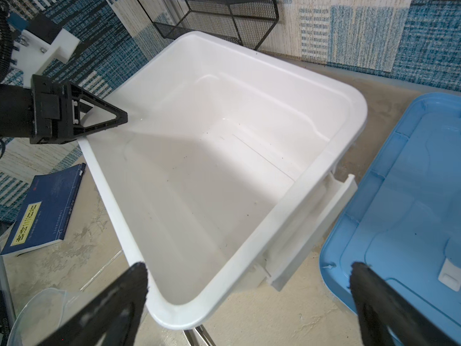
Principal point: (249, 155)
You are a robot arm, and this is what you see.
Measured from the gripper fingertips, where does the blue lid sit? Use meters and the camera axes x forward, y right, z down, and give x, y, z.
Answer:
0.175, 0.259, 0.002
